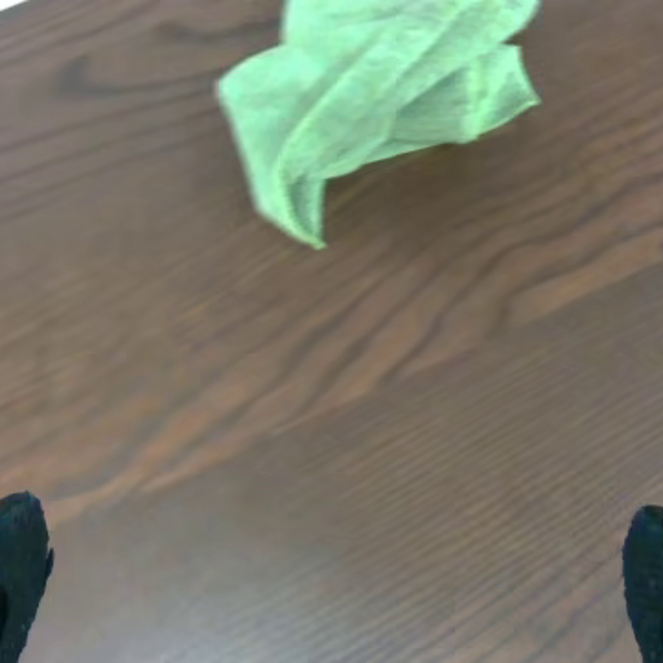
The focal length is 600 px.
**The cloth @ (374, 93) closer than 500 mm to the fingertips? Yes or no?**
yes

